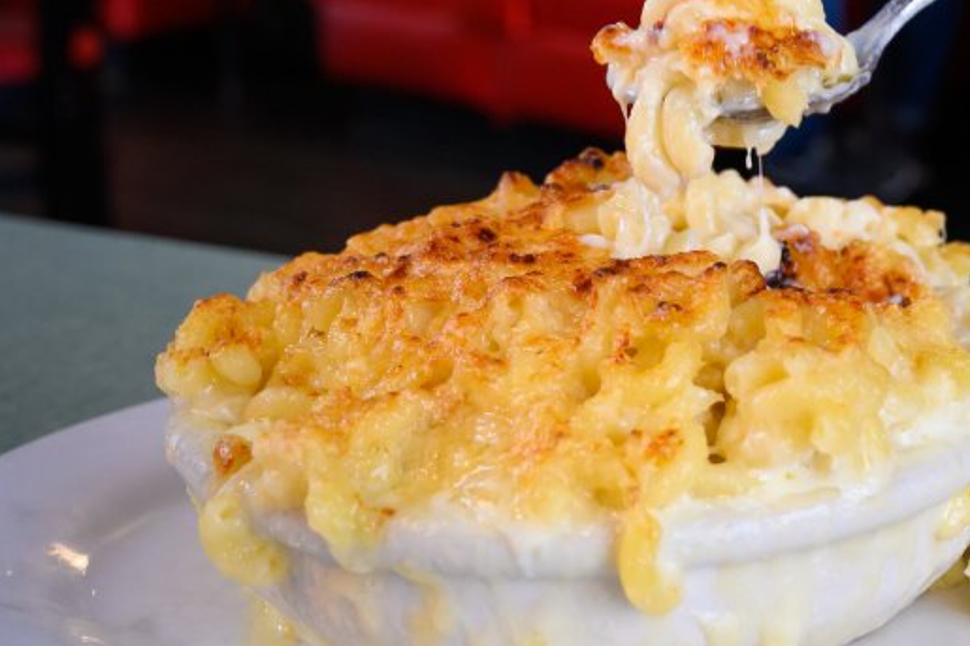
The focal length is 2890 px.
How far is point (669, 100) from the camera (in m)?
0.526
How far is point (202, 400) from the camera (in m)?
0.498
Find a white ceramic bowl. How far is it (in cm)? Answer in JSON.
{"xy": [582, 609], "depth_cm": 45.6}
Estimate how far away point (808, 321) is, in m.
0.486
